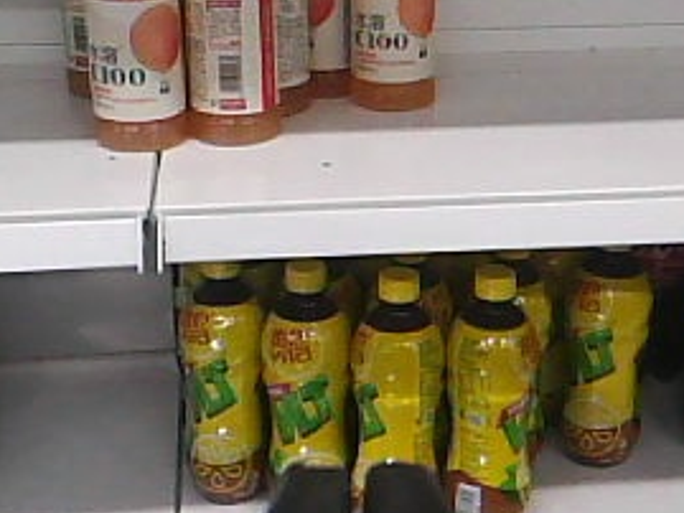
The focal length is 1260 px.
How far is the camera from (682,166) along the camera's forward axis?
0.823 meters

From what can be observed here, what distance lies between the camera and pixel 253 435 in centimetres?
96.7

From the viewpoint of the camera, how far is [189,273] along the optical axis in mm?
932

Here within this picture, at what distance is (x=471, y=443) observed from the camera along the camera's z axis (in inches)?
36.06

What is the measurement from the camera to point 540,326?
92.6 centimetres

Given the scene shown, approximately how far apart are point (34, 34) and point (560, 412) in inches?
21.14

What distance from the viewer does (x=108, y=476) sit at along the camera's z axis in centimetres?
102.9

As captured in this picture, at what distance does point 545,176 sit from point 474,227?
69 millimetres

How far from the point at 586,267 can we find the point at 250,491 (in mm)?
314

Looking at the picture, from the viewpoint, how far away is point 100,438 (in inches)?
42.44

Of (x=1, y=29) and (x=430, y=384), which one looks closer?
(x=430, y=384)

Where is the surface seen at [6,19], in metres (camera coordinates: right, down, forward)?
(-0.276, -0.196, 1.039)

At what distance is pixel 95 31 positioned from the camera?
826 mm

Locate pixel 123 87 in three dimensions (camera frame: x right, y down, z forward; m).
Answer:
(-0.145, -0.112, 0.834)

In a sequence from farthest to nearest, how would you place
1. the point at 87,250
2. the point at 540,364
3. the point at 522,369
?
the point at 540,364
the point at 522,369
the point at 87,250

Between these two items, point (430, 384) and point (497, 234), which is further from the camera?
point (430, 384)

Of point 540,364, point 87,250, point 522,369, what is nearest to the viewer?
point 87,250

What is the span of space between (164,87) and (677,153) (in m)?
0.347

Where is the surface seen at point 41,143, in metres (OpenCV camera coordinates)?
(-0.207, -0.078, 0.870)

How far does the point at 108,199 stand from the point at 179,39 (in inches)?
5.21

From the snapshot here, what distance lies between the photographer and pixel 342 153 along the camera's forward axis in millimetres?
847

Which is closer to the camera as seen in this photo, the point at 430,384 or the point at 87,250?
the point at 87,250

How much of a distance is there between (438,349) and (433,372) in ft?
0.056
